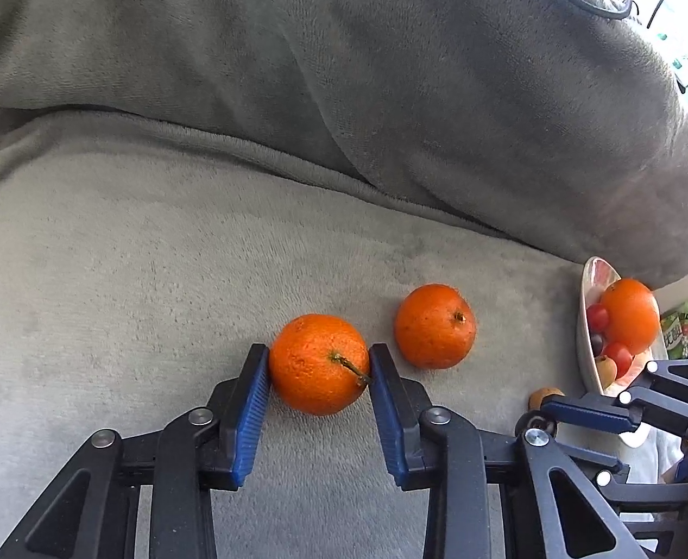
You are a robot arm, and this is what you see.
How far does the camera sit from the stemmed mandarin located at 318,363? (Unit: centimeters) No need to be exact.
10 cm
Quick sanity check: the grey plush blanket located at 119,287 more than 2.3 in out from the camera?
Yes
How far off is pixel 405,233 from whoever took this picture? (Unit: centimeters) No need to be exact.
20 cm
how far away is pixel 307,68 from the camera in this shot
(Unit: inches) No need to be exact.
5 in
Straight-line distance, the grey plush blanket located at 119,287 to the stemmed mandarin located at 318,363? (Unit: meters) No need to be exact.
0.09 m
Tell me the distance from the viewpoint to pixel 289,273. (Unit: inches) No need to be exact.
6 in
